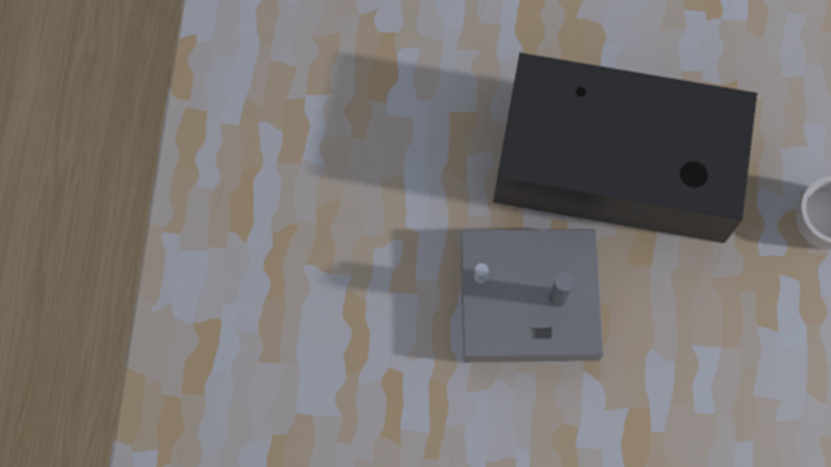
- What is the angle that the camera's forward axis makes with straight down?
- approximately 17°
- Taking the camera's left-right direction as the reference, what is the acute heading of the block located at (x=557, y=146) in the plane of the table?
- approximately 11°
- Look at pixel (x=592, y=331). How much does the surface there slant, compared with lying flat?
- approximately 0°
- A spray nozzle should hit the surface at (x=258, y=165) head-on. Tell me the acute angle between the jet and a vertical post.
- approximately 0°
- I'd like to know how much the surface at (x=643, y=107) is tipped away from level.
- approximately 0°
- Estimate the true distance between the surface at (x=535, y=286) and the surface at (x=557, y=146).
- approximately 3 inches
